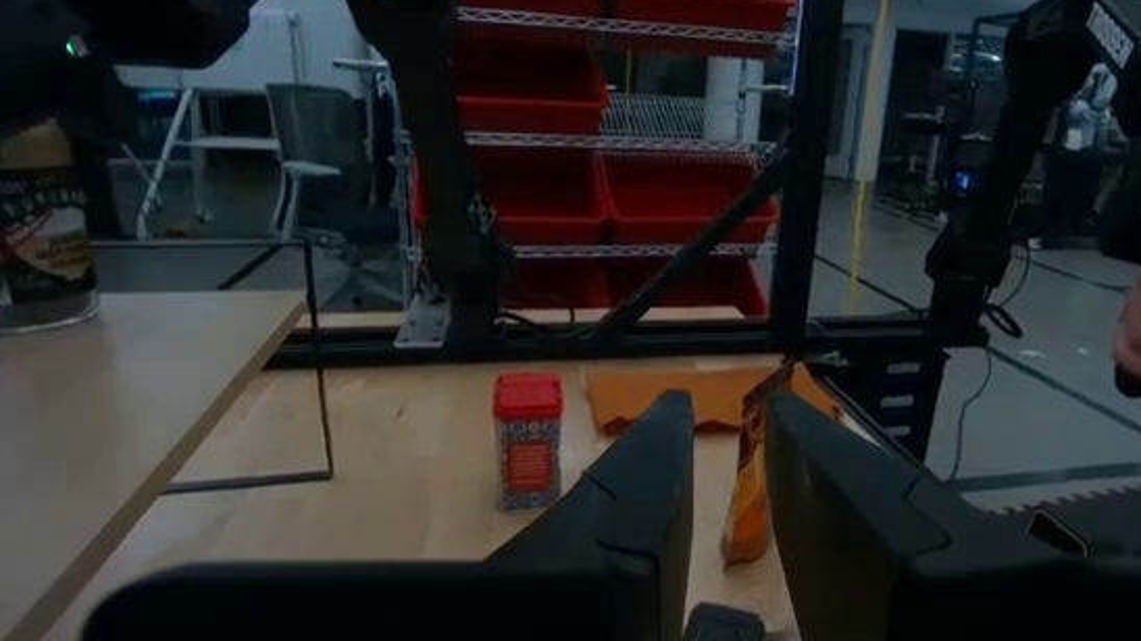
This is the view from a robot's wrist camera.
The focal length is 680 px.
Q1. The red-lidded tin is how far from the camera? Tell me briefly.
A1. About 0.454 m from the camera.

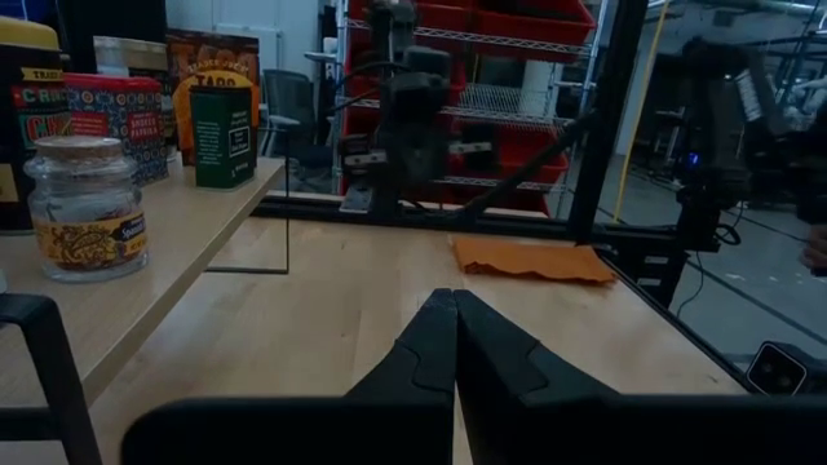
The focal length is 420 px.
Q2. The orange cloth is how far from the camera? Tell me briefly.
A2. About 0.654 m from the camera.

